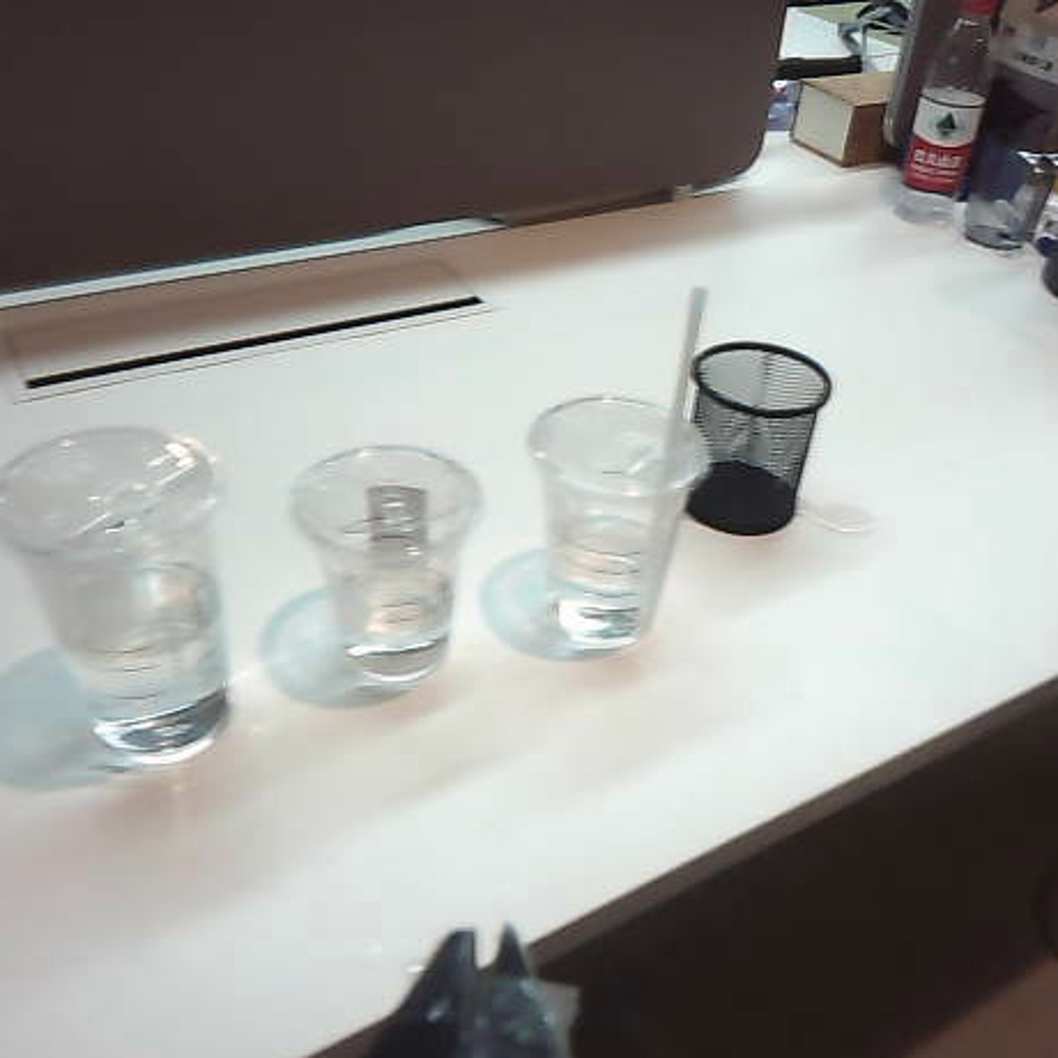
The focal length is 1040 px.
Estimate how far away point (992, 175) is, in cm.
111.6
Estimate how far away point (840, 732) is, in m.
0.572
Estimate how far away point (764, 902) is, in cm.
136.3
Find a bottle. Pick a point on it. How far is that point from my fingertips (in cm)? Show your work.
Where the fingertips would meet: at (483, 973), depth ≈ 9.5 cm
Bottle: at (951, 104), depth ≈ 108.9 cm
Forward = object depth - fingertip depth = 108.9 - 9.5 = 99.4 cm
Right of the fingertips ≈ 38.9 cm
Down from the fingertips ≈ -50.5 cm
Total distance = sqrt(forward^2 + right^2 + down^2) = sqrt(99.4^2 + 38.9^2 + (-50.5)^2) = 118.1 cm
